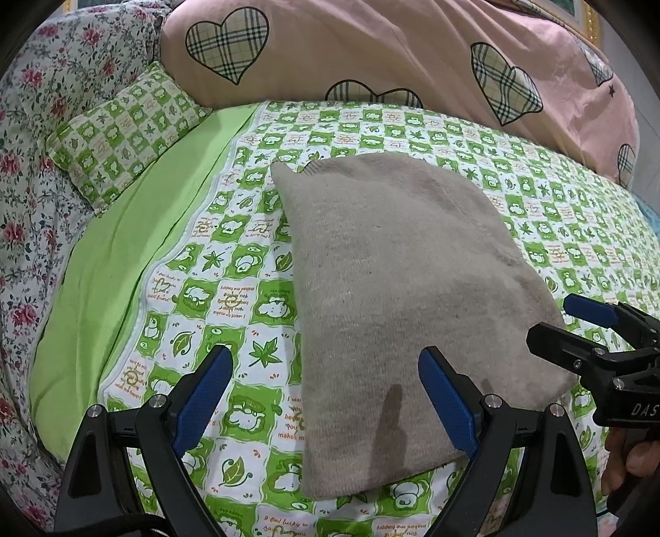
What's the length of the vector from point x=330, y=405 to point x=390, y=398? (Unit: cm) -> ~3.4 centimetres
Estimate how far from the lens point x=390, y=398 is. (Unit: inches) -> Close to 5.2 inches.
